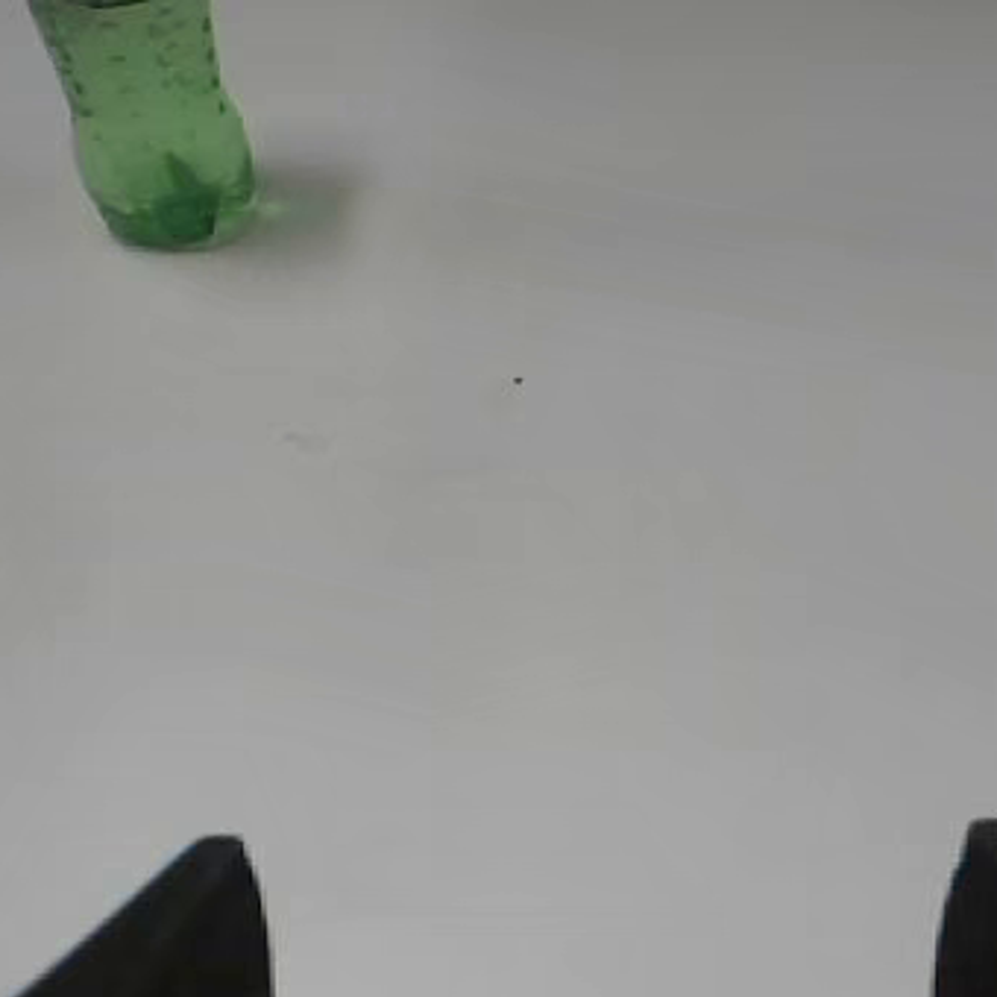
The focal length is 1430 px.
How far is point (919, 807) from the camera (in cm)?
38.0
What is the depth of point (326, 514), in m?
0.445
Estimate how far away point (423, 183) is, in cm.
54.6
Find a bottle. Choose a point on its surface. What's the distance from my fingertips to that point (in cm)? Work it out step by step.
Where the fingertips would meet: pixel (611, 952), depth ≈ 12.1 cm
Bottle: pixel (165, 162), depth ≈ 49.4 cm
Ahead = object depth - fingertip depth = 49.4 - 12.1 = 37.3 cm
Right of the fingertips ≈ -15.6 cm
Down from the fingertips ≈ -19.2 cm
Total distance = √(ahead² + right² + down²) = √(37.3² + (-15.6)² + (-19.2)²) = 44.8 cm
